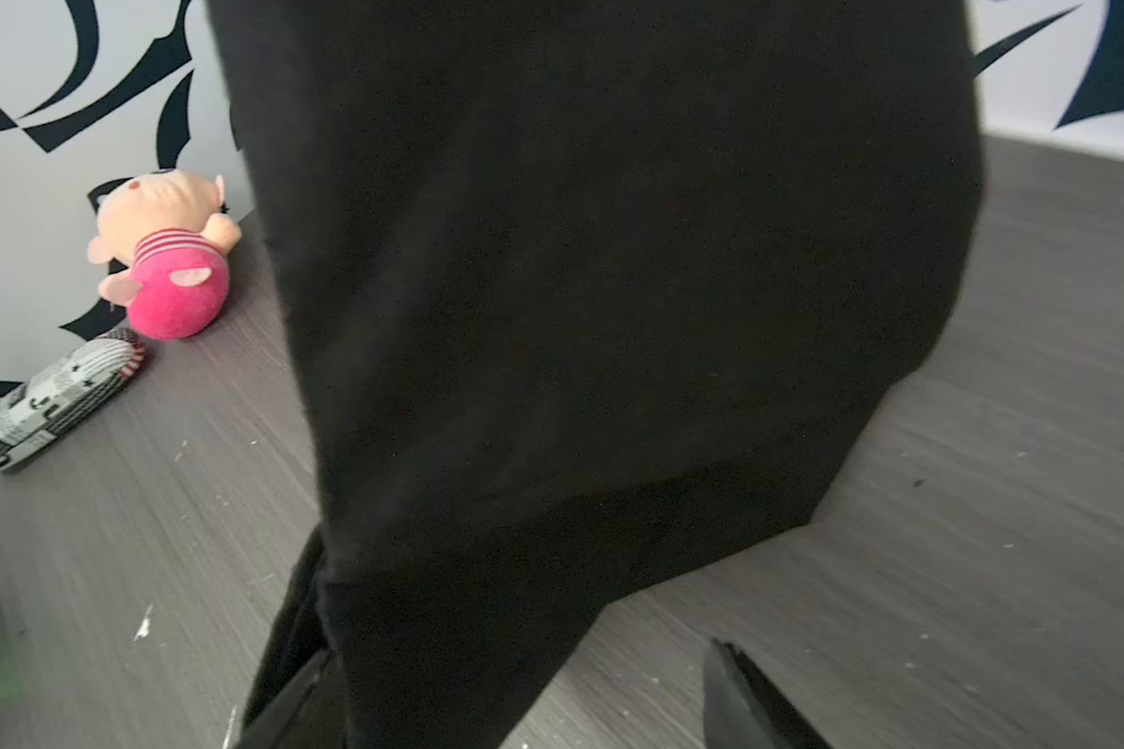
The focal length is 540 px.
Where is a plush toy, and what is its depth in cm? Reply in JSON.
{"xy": [159, 260], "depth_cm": 46.0}
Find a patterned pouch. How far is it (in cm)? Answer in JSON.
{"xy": [45, 402], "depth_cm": 45.5}
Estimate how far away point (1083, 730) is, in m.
0.207
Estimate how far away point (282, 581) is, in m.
0.337
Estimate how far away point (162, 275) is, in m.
0.454
